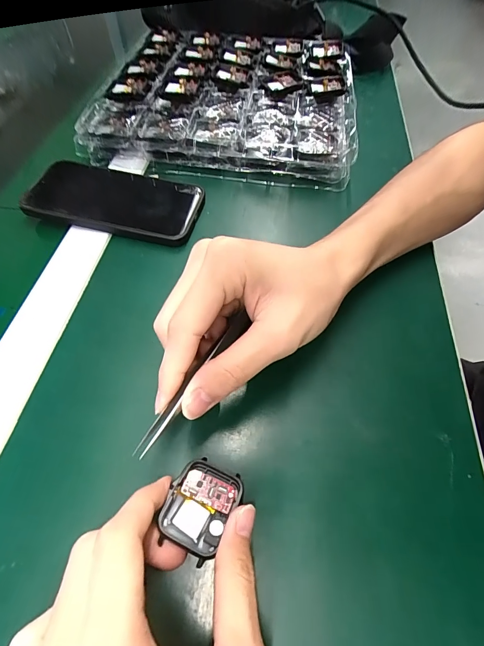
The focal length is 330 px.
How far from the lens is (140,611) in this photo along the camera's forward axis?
0.12 meters

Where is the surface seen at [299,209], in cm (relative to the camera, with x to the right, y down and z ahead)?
(6.0, -11.9, 34.5)

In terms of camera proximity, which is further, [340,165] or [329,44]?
[329,44]

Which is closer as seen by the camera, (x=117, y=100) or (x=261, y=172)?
(x=261, y=172)

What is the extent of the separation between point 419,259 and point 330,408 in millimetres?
163

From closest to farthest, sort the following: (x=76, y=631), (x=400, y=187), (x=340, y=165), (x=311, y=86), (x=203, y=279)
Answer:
(x=76, y=631) < (x=203, y=279) < (x=400, y=187) < (x=340, y=165) < (x=311, y=86)

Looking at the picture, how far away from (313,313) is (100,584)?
0.513ft

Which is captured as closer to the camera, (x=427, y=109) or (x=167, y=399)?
(x=167, y=399)

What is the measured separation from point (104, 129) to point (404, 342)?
370mm

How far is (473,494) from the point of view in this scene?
0.20m

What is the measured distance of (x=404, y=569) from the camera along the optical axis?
0.18 metres

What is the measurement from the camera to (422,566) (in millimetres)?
179

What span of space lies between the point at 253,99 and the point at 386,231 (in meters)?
0.26

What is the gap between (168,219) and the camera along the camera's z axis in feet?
0.98

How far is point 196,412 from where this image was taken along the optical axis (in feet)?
0.59

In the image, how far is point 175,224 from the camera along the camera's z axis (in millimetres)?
296

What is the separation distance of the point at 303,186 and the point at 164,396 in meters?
0.27

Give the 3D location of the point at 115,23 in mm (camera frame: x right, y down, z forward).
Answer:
(-451, -1063, 1173)

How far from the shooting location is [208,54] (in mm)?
425

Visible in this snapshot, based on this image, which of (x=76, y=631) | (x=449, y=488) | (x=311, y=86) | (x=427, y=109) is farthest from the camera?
(x=427, y=109)

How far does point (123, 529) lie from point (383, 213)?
0.863 ft

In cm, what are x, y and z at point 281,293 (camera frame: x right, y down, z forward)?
(2.2, -1.7, 18.8)

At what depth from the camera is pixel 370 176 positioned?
40.7 centimetres
